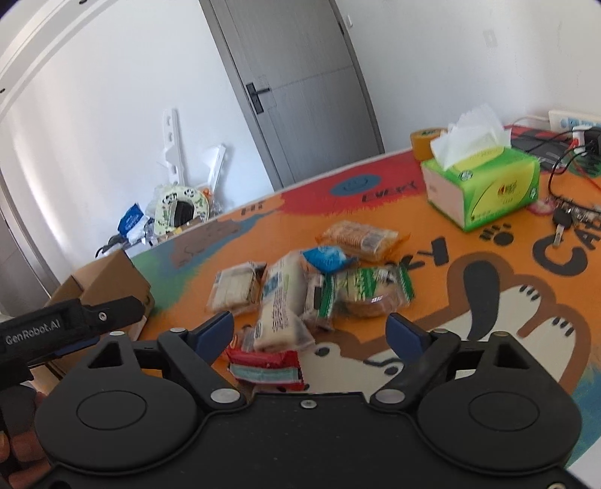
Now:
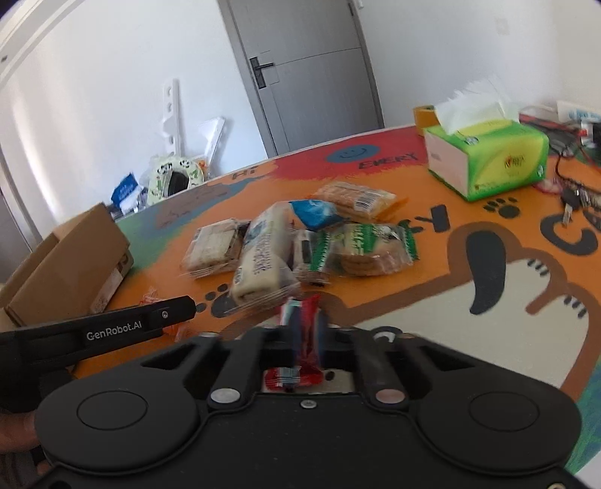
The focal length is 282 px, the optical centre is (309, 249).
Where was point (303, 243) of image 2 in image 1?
[316, 289]
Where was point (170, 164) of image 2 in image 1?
[175, 194]
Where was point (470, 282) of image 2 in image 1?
[468, 312]
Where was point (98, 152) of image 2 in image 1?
[102, 183]
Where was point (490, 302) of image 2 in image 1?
[485, 330]
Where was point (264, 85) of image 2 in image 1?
[261, 111]
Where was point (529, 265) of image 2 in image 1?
[521, 292]
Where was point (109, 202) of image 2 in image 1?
[116, 232]
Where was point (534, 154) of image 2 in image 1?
[526, 180]
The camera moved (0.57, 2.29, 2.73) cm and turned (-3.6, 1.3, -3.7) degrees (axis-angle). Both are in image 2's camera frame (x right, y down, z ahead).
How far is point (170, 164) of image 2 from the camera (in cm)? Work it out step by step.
Match in image 1: (175, 194)
Lens distortion: too large to triangulate
Depth by eye ≈ 150.8 cm
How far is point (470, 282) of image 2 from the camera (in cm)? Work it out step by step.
Match in image 1: (468, 312)
Lens distortion: too large to triangulate
Depth by eye ≈ 17.5 cm
